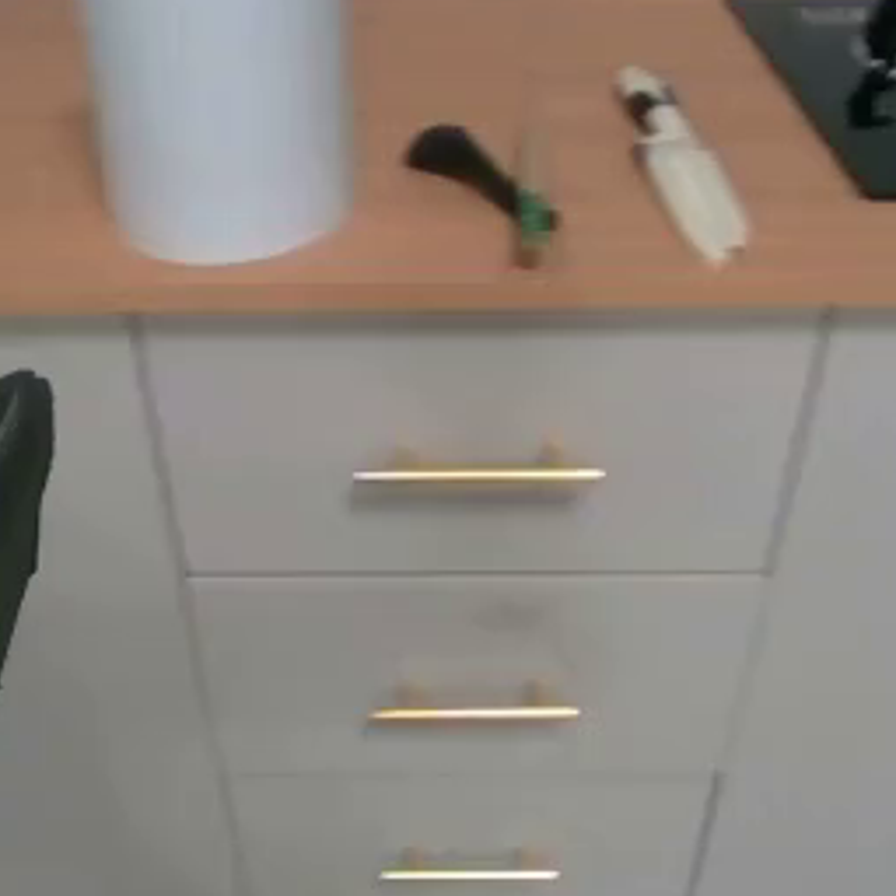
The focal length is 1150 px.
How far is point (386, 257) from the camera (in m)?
0.608
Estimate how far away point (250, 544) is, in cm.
71.6
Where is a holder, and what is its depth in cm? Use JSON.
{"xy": [208, 50], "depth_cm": 53.7}
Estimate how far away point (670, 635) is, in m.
0.774
